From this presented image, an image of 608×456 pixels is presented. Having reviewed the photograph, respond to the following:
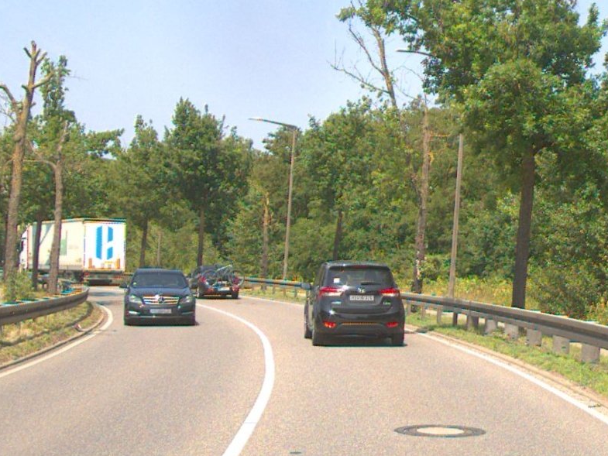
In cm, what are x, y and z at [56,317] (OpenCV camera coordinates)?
(-559, 195, 2963)

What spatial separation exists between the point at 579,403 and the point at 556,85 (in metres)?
11.4

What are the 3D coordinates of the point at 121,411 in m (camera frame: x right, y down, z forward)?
(-1.87, 1.81, 13.28)

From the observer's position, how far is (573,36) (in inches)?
1020

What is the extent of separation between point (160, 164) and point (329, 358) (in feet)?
171

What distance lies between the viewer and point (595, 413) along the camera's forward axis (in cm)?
1274

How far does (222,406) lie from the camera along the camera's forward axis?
13743 millimetres

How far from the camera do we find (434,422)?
12.0 m

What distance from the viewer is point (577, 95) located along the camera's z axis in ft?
82.3

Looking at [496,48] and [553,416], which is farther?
[496,48]

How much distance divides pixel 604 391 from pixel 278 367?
5.97 m

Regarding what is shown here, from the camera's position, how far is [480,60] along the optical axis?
24804 mm

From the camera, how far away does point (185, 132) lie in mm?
72953

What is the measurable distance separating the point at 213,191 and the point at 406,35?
155 ft

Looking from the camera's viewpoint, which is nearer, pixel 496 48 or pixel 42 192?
pixel 496 48

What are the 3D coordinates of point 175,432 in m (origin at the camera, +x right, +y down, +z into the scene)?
(-1.16, 1.78, 11.65)

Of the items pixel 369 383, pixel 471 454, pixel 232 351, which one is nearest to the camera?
pixel 471 454

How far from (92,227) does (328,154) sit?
1281 inches

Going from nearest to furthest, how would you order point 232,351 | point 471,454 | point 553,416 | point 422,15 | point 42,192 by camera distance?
point 471,454, point 553,416, point 232,351, point 422,15, point 42,192

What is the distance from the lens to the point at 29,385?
53.1 feet

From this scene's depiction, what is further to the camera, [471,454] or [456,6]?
[456,6]

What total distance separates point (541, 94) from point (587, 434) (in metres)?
14.4

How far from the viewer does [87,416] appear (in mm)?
12919
